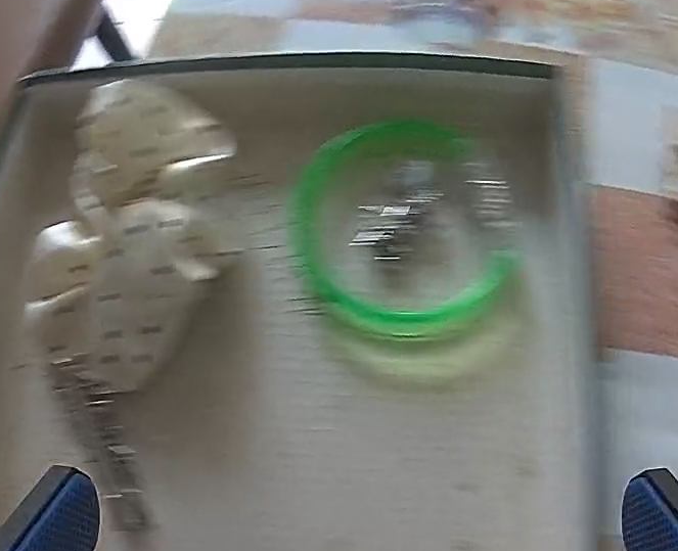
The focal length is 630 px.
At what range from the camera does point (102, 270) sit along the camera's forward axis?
0.185m

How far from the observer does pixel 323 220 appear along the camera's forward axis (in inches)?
8.85

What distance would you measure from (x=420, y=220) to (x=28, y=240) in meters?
0.155

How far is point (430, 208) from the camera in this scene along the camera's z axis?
0.224m

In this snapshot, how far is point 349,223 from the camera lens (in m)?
0.224

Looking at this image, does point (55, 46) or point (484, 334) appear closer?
point (484, 334)

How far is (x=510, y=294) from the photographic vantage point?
21.2 centimetres

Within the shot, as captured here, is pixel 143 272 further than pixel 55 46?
No

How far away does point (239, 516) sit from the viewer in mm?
191

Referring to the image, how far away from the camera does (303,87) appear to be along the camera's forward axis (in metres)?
0.226

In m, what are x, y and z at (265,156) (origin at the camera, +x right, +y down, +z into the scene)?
(-0.028, -0.045, 0.237)

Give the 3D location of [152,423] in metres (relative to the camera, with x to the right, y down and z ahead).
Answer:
(-0.063, 0.050, 0.204)

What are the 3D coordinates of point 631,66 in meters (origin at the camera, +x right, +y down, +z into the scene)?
(0.128, -0.093, 0.246)

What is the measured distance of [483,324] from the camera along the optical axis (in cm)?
20.9

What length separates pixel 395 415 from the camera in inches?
7.87

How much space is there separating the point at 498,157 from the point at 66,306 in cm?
16.4

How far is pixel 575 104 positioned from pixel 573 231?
8.1cm

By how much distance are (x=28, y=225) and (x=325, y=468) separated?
153 mm

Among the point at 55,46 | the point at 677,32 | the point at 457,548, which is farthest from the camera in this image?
the point at 55,46

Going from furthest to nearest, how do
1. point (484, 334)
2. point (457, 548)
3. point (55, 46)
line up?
point (55, 46)
point (484, 334)
point (457, 548)

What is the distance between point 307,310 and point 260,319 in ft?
0.054

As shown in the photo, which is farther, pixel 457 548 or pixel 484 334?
pixel 484 334

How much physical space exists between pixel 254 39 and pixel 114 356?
154 mm
